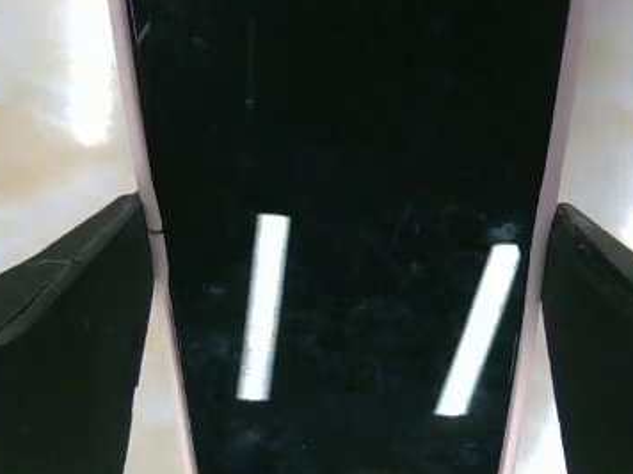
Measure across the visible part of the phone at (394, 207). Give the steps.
Real size: about 7.2 cm
Endpoints: (143, 204), (556, 210)
Apparent size = sqrt((556 - 143)^2 + (210 - 204)^2) = 413 px
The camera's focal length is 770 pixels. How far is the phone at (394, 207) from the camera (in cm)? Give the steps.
Depth = focal length * real size / apparent size = 770 * 7.2 / 413 = 13.4 cm
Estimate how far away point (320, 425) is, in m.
0.163
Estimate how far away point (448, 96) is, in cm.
12.3
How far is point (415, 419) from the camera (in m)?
0.160
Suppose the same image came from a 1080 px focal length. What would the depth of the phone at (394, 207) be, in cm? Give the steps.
Depth = focal length * real size / apparent size = 1080 * 7.2 / 413 = 18.8 cm
